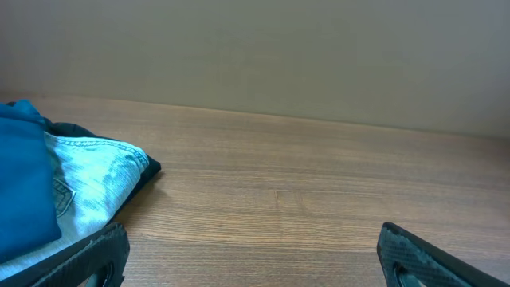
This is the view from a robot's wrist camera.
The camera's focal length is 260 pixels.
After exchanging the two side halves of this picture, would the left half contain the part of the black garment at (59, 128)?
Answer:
no
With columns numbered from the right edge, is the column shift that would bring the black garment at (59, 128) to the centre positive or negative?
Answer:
negative
